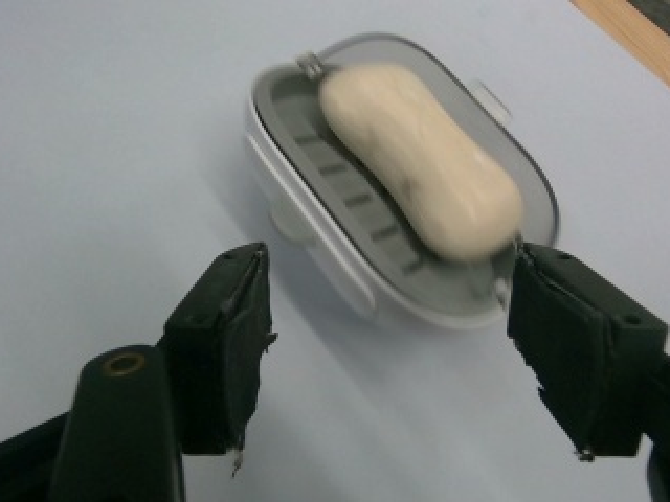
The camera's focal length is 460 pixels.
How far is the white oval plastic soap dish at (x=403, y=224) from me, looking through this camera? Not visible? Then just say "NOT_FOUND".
approximately 158 mm
